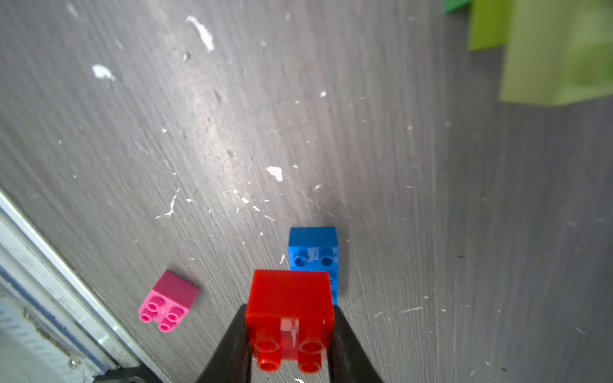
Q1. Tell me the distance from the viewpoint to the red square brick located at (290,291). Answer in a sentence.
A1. The estimated depth of the red square brick located at (290,291) from the camera is 3.2 inches.

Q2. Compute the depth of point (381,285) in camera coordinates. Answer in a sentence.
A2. Point (381,285) appears at a camera distance of 6.5 inches.

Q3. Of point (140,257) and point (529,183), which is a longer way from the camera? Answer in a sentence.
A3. Out of point (140,257) and point (529,183), the one further from the camera is point (140,257).

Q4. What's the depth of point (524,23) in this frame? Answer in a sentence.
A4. In this image, the depth of point (524,23) is roughly 2.4 inches.

